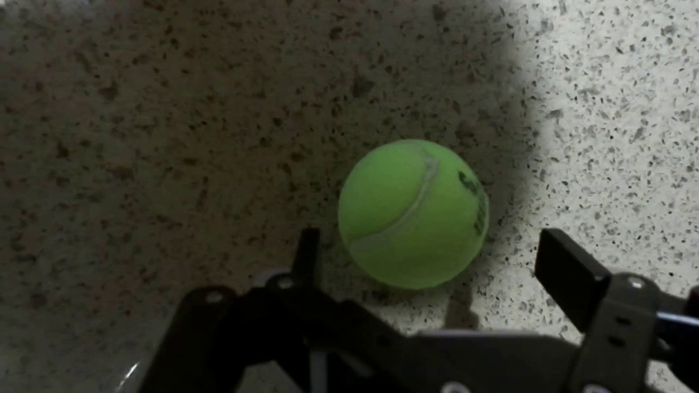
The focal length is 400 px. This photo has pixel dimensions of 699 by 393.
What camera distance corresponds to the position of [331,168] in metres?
0.212

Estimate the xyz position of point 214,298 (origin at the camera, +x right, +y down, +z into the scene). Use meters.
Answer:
(-0.036, 0.027, 0.105)

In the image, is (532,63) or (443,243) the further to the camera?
(532,63)

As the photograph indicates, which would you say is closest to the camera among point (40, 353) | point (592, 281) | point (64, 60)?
point (592, 281)

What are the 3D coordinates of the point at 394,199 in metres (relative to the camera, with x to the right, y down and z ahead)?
(0.016, 0.001, 0.157)

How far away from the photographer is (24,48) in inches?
7.44

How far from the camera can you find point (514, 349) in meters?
0.091

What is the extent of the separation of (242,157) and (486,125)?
13.0 centimetres

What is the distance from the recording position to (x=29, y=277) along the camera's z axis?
0.208 m

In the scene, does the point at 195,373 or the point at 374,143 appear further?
the point at 374,143

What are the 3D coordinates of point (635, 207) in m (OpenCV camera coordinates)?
(0.163, 0.006, 0.230)

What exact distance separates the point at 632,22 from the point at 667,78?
0.123ft

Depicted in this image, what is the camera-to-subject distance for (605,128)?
0.724 feet

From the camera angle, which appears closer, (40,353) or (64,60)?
(64,60)

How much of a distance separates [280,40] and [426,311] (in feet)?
0.548

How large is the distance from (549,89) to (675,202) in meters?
0.103

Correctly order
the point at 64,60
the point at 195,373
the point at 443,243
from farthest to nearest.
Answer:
the point at 64,60 > the point at 443,243 > the point at 195,373

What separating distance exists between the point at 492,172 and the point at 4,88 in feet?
0.814

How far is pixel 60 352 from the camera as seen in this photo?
0.709 feet

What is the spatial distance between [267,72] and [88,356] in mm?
181

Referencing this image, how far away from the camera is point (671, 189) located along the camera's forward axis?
0.230 metres

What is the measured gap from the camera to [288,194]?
21.2 cm

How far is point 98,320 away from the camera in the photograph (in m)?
0.214
